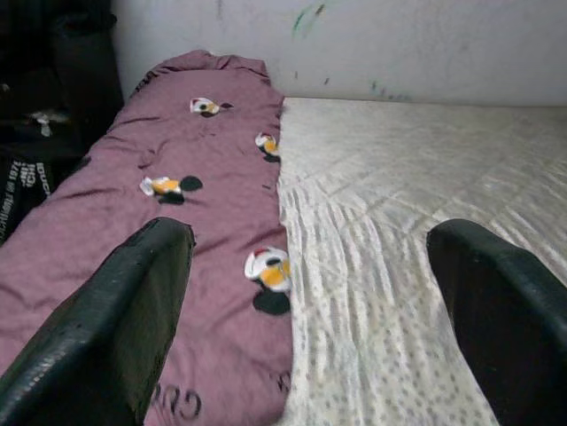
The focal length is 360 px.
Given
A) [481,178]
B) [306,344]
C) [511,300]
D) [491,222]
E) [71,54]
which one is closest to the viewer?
[511,300]

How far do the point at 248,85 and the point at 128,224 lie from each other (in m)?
0.728

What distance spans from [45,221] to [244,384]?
51.0 cm

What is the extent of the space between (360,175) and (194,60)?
0.760 m

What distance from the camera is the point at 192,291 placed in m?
0.523

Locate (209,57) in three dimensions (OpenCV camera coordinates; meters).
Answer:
(-0.266, -0.537, 1.280)

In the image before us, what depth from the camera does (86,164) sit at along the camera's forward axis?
0.848 m

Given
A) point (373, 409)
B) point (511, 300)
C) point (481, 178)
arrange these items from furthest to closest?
point (481, 178), point (373, 409), point (511, 300)

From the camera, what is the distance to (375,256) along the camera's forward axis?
641 millimetres

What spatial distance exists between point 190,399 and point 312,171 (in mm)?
626

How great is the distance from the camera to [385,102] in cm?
138.2

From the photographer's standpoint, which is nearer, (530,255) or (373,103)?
(530,255)

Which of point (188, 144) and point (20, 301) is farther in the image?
point (188, 144)

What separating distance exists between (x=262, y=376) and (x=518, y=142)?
1102mm

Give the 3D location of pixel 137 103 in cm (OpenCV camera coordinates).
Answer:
(-44.6, -32.0, 109.6)

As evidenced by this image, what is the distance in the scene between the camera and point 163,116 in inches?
41.22

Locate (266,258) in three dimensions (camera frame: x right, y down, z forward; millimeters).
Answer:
(-30, 81, 589)

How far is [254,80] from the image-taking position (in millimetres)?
1230

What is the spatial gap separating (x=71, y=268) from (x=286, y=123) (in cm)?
77.8

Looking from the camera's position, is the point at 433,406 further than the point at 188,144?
No

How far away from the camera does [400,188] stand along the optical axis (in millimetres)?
841

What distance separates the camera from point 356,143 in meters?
1.052

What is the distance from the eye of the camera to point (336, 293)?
56.5 cm
